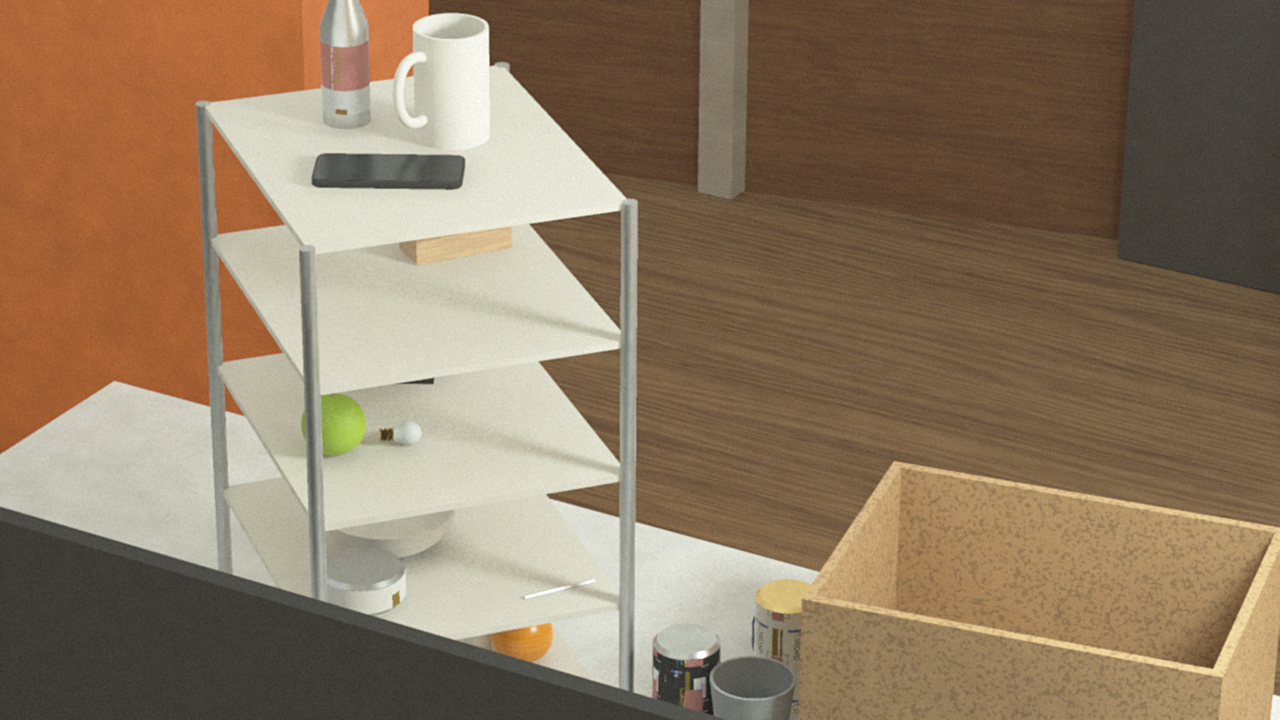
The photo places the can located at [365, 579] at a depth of 3.6 m.
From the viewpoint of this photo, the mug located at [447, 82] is 3.5 m away.
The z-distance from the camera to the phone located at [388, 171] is 3.5 m.
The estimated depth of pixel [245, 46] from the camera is 4.6 m.
